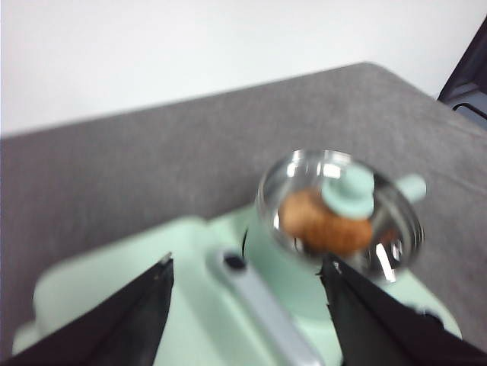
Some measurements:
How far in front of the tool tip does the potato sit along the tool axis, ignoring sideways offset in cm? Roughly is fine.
approx. 19 cm
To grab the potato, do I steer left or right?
right
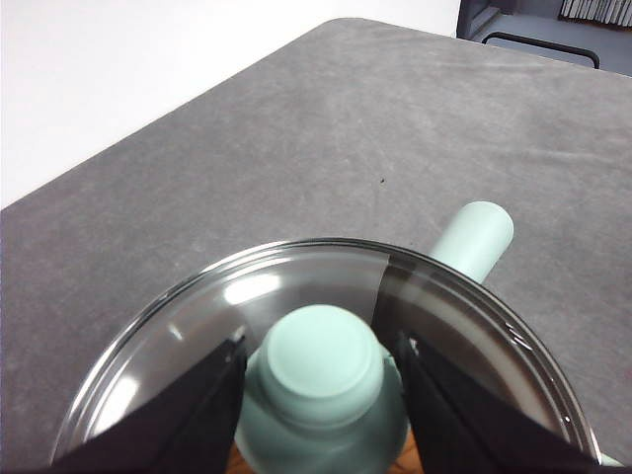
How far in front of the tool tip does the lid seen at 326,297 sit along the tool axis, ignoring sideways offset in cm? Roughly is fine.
approx. 7 cm
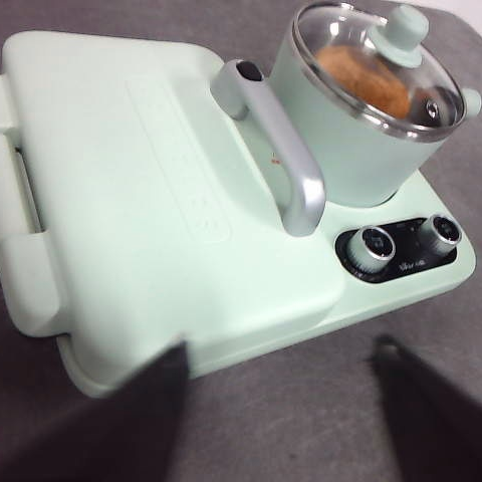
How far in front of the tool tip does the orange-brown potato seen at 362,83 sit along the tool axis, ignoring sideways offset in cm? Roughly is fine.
approx. 29 cm
